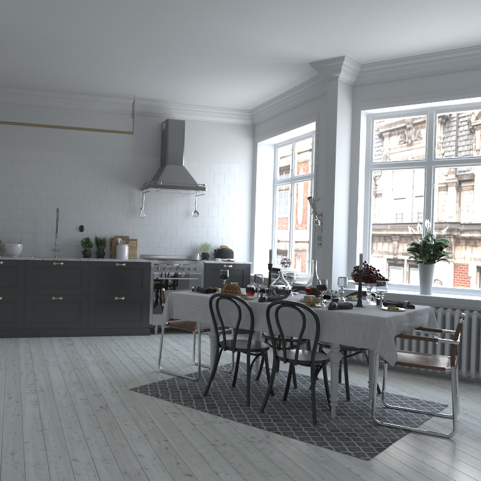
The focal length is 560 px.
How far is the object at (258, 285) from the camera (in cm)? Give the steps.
Opposite edges: (258, 274), (258, 296)
Physical span ≈ 20.0 cm
Apparent span = 296 − 274 = 22 px
Distance from the camera = focal length × physical span ÷ apparent span = 560 × 20.0 ÷ 22 = 509.1 cm
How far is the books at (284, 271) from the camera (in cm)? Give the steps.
Opposite edges: (273, 274), (299, 271)
Physical span ≈ 37.1 cm
Apparent span = √((299 − 273)² + (274 − 271)²) = 26 px
Distance from the camera = focal length × physical span ÷ apparent span = 560 × 37.1 ÷ 26 = 799.1 cm
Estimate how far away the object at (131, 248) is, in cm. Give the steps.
Opposite edges: (109, 247), (137, 247)
Physical span ≈ 41.0 cm
Apparent span = 137 − 109 = 28 px
Distance from the camera = focal length × physical span ÷ apparent span = 560 × 41.0 ÷ 28 = 820.0 cm
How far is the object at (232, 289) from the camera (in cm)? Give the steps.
Opposite edges: (221, 289), (241, 290)
Physical span ≈ 18.5 cm
Apparent span = √((241 − 221)² + (290 − 289)²) = 20 px
Distance from the camera = focal length × physical span ÷ apparent span = 560 × 18.5 ÷ 20 = 518.0 cm
